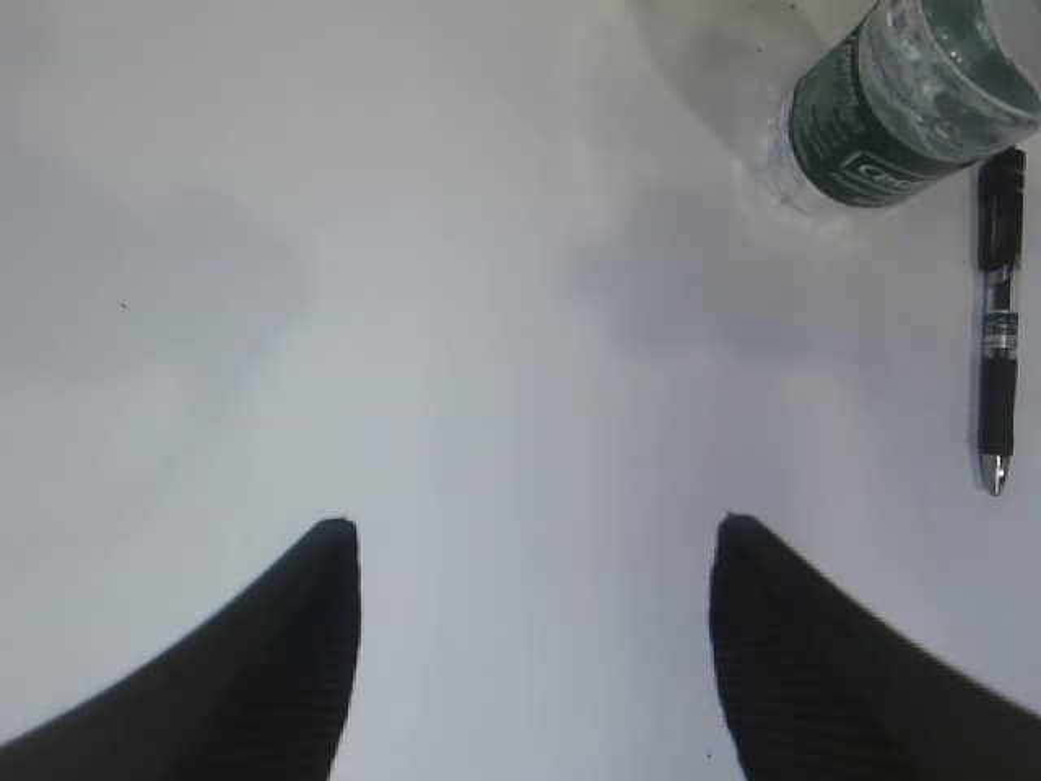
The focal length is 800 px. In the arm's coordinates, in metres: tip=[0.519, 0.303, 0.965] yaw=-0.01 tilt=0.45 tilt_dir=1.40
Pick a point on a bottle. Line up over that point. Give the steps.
Bottle: at (927, 90)
Where the gripper would land: (491, 482)
Gap right in the image ≈ 0.118 m
Gap up in the image ≈ 0.117 m
Image right, in the arm's axes = (cos(yaw), sin(yaw)) = (cos(-0.01), sin(-0.01)) = (1.000, -0.010)
Image up, in the arm's axes = (-sin(yaw), cos(yaw)) = (0.010, 1.000)
Move = gap right * image right + gap up * image up = 0.118 * (1.000, -0.010) + 0.117 * (0.010, 1.000) = (0.119, 0.116) m
Goal = tip + move = (0.519, 0.303) + (0.119, 0.116) = (0.638, 0.419) m
Length of the move = sqrt(0.119^2 + 0.116^2) = 0.166 m
Lined up to begin with (within 0.02 m)? 0.166 >= 0.02, so no
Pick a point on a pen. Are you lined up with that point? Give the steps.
Pen: at (1002, 171)
Where the gripper would land: (491, 482)
Gap right in the image ≈ 0.204 m
Gap up in the image ≈ 0.125 m
Image right, in the arm's axes = (cos(yaw), sin(yaw)) = (cos(-0.01), sin(-0.01)) = (1.000, -0.010)
Image up, in the arm's axes = (-sin(yaw), cos(yaw)) = (0.010, 1.000)
Move = gap right * image right + gap up * image up = 0.204 * (1.000, -0.010) + 0.125 * (0.010, 1.000) = (0.205, 0.123) m
Goal = tip + move = (0.519, 0.303) + (0.205, 0.123) = (0.724, 0.426) m
Length of the move = sqrt(0.205^2 + 0.123^2) = 0.239 m
Lined up (within 0.02 m)? 0.239 >= 0.02, so no
